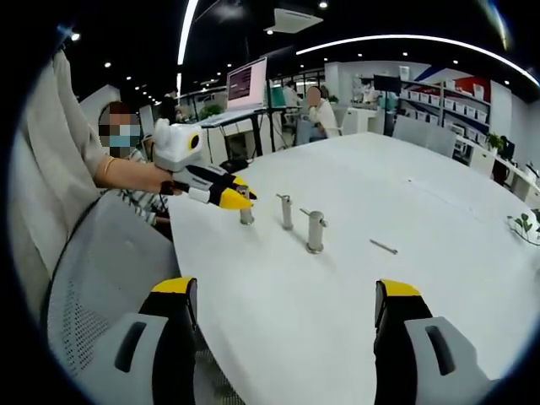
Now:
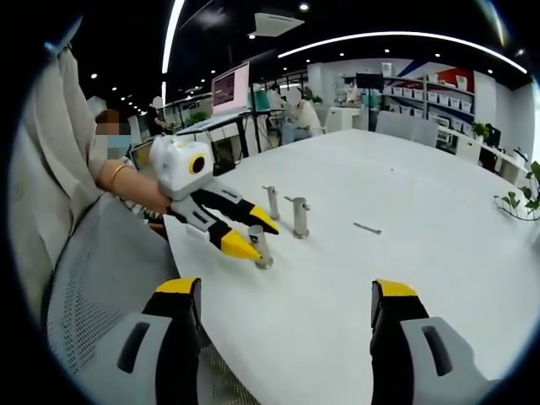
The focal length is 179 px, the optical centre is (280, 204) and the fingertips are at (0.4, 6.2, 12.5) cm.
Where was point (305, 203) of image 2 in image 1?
[322, 219]
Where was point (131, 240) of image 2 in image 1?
[132, 243]
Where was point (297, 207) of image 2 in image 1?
[313, 221]
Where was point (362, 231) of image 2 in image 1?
[377, 249]
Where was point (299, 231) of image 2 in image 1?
[312, 245]
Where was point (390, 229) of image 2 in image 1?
[405, 248]
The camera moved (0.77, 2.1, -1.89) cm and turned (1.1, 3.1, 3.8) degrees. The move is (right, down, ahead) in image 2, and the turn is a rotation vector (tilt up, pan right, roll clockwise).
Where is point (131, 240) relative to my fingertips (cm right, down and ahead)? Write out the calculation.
Same point in image 1: (132, 243)
Lens distortion: too large to triangulate
Depth ≈ 21.7 cm
Right of the camera ≈ -25.0 cm
Down from the camera ≈ 6.1 cm
From the fingertips = (right, down, depth) − fingertips = (-25.0, 6.1, 21.7) − (0.4, 6.2, 12.5) = (-25.4, -0.1, 9.2) cm
Is that point where the fingertips would close? no
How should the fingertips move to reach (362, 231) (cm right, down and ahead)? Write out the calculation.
Same point in image 1: (377, 249)
Lens distortion: too large to triangulate
Depth ≈ 27.6 cm
Right of the camera ≈ 13.7 cm
Down from the camera ≈ 4.5 cm
From the fingertips = (right, down, depth) − fingertips = (13.7, 4.5, 27.6) − (0.4, 6.2, 12.5) = (13.3, -1.7, 15.1) cm
Is that point where the fingertips would close? no
